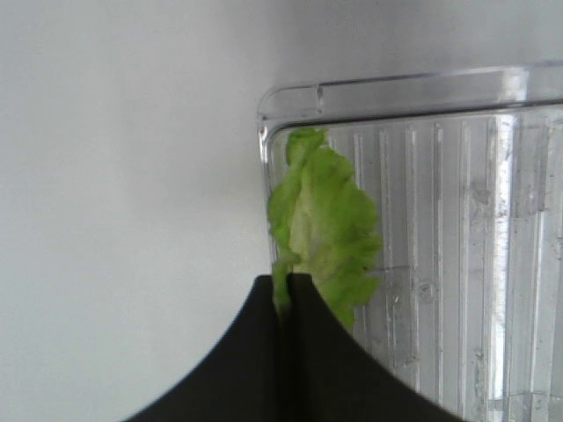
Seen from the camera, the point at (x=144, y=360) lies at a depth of eight inches.
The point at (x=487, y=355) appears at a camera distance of eight inches.
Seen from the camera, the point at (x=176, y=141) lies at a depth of seven inches.
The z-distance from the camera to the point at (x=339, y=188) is seven inches.
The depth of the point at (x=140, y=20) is seven inches.
